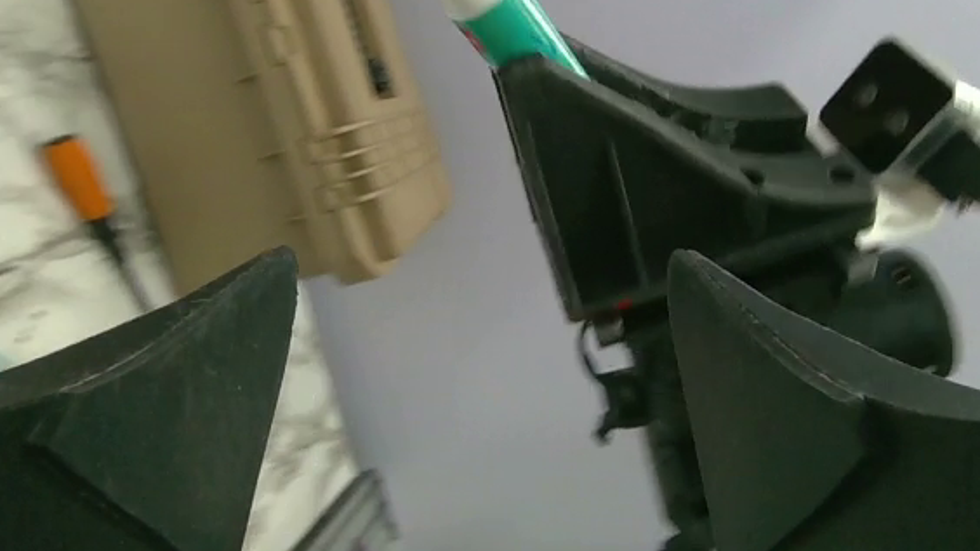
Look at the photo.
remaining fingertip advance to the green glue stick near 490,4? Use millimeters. around 51mm
